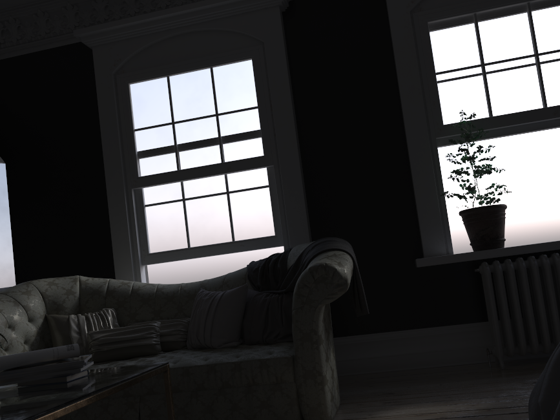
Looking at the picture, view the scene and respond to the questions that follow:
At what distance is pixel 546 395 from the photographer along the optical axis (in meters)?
2.14

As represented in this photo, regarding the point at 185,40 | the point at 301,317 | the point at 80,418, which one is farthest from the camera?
the point at 185,40

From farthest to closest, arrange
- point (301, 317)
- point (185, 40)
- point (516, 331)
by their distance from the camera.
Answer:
point (185, 40) → point (516, 331) → point (301, 317)

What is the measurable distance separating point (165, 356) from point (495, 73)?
137 inches

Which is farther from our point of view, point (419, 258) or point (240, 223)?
point (240, 223)

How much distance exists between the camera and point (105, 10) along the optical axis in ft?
18.6

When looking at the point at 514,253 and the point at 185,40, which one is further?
the point at 185,40

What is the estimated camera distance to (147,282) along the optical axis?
18.6 feet

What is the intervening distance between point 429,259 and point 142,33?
332 centimetres

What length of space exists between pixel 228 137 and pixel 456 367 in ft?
9.13

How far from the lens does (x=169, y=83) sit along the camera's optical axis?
541 cm

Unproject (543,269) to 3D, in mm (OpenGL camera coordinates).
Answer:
(2035, -457, -4406)

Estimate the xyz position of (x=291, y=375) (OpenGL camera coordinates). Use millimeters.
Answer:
(68, -979, -3345)

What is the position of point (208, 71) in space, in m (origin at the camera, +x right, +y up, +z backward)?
(-0.66, 1.28, -5.35)

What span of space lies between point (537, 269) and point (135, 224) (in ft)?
11.3

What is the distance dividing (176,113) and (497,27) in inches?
114

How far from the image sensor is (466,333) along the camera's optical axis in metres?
4.72

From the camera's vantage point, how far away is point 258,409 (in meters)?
3.33

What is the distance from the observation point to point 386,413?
3378 mm

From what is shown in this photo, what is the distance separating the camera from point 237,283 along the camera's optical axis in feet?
14.7

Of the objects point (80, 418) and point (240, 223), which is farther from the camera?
point (240, 223)

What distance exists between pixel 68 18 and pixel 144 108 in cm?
125

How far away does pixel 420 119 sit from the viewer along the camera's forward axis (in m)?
4.86
